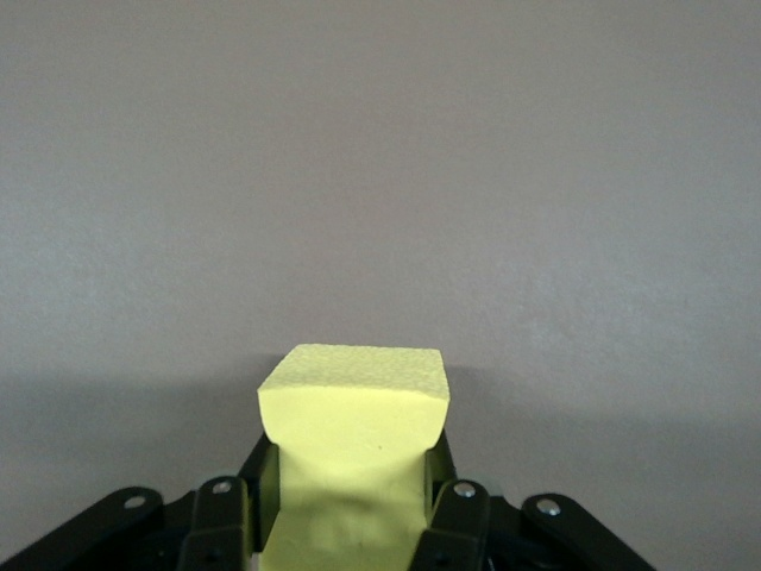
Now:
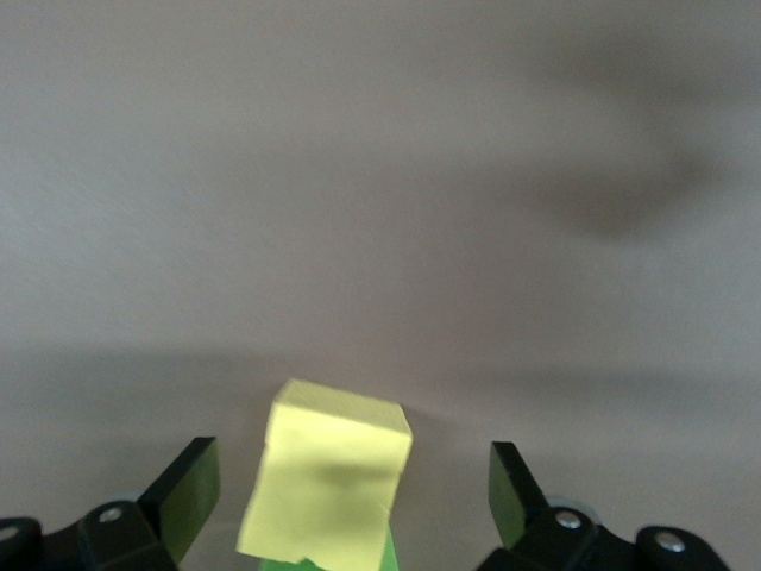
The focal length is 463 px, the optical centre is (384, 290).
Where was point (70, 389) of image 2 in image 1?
hidden
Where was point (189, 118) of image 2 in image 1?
[254, 246]
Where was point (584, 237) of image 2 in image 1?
[654, 370]
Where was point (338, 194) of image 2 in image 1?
[403, 325]
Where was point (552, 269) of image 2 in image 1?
[622, 404]
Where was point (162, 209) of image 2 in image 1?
[223, 339]
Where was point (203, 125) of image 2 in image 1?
[268, 253]
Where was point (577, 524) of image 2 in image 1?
on the gripper
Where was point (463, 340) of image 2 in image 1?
[531, 480]
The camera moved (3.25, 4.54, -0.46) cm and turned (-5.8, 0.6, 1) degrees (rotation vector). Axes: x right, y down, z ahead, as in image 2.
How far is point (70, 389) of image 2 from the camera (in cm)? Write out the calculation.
Match in image 1: hidden, so can't triangulate
Depth ≈ 23.8 cm
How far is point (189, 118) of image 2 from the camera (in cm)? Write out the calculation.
Match in image 1: (254, 246)
Lens distortion: small
Without the rotation = (254, 246) rotated by (5.8, -0.6, -1) degrees = (246, 200)
Parallax in y = 200 - 118 = 82 px
Pixels from centre = 200 - 290 = -90 px
Depth = (focal length * move down - pixels from centre * move ahead) / parallax = (463 * 4.54 - (-90) * (-0.46)) / 82 = (2102.02 - 41.4) / 82 = 2060.62 / 82 = 25.1 cm
